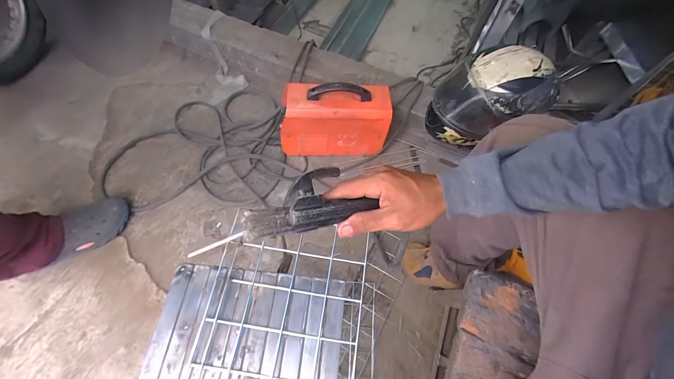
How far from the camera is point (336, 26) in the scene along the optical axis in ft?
5.69

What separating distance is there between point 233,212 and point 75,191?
47.6cm

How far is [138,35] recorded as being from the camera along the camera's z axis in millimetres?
1120

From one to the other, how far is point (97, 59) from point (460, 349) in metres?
1.45

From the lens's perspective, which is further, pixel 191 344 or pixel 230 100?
pixel 230 100

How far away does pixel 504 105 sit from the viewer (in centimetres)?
76.8

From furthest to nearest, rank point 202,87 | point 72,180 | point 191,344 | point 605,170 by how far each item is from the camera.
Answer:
point 202,87, point 72,180, point 191,344, point 605,170

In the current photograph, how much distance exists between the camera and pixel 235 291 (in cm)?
42.9

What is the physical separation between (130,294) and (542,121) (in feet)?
3.23

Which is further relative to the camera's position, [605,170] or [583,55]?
[583,55]

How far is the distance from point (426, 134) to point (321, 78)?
1.382 ft

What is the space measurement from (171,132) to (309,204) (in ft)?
2.94

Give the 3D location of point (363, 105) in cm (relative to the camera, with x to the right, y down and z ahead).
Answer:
(7.7, -24.1, 85.2)

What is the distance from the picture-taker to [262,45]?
1090 mm

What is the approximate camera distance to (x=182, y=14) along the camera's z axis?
109.1 cm

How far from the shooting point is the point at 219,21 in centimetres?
109.9

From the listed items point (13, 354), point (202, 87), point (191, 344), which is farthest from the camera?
point (202, 87)

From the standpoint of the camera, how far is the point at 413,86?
1.01m

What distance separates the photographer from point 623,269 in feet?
1.05

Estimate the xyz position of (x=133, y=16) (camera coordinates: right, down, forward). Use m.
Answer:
(-0.740, -0.628, 1.078)

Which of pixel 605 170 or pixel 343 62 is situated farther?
pixel 343 62

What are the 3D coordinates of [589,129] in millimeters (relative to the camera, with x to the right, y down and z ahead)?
(267, -64, 314)

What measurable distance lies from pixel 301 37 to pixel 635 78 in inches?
61.75
